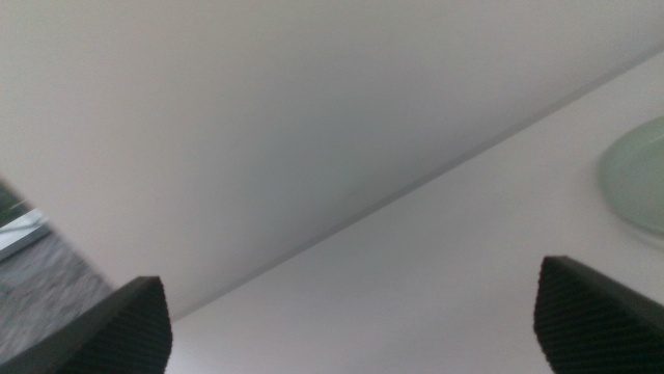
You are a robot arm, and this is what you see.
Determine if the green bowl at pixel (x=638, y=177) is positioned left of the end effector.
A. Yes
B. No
B
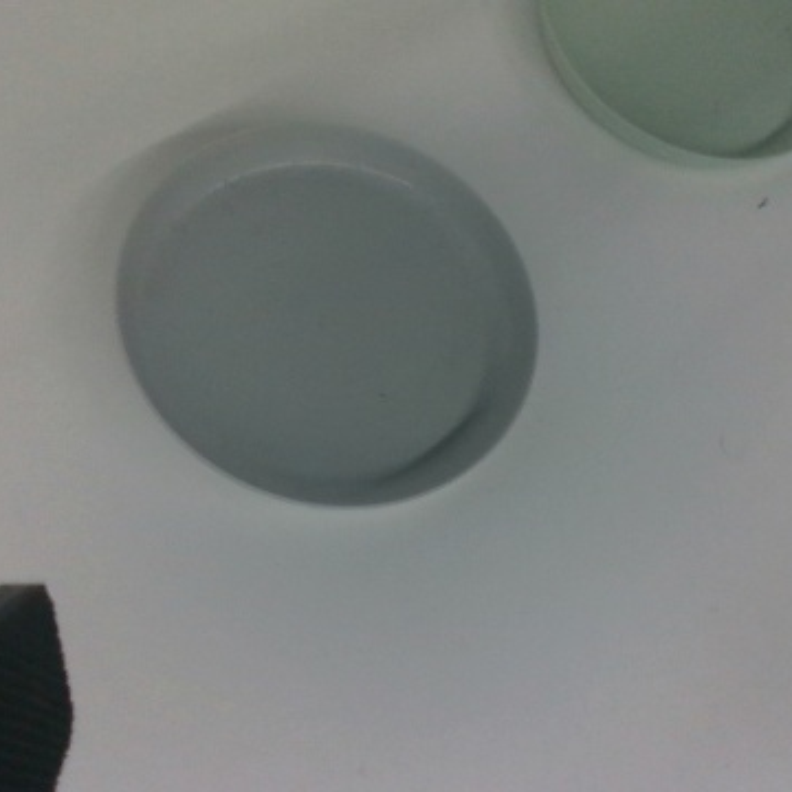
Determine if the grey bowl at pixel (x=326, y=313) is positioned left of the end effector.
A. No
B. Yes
B
